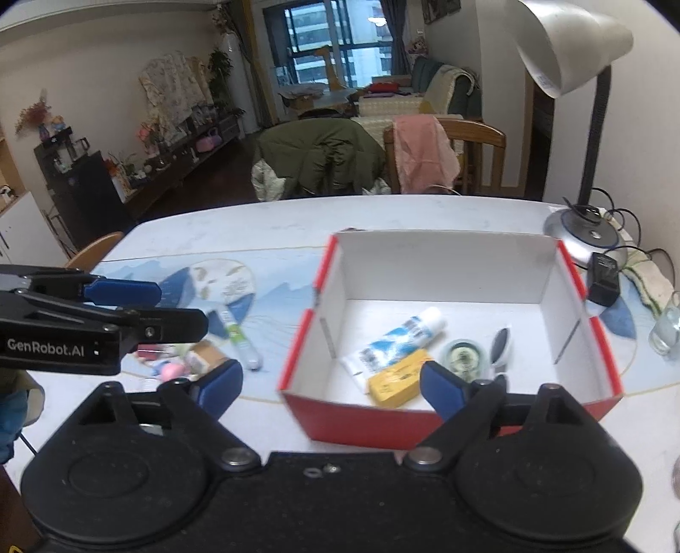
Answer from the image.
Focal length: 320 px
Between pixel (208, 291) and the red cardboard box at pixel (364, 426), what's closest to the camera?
That would be the red cardboard box at pixel (364, 426).

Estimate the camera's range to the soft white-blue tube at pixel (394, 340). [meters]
I'd estimate 0.342 m.

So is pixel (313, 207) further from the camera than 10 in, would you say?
Yep

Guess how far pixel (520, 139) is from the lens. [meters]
Close to 1.738 m.

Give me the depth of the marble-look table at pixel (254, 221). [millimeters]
About 657 mm.

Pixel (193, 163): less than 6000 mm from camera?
Yep

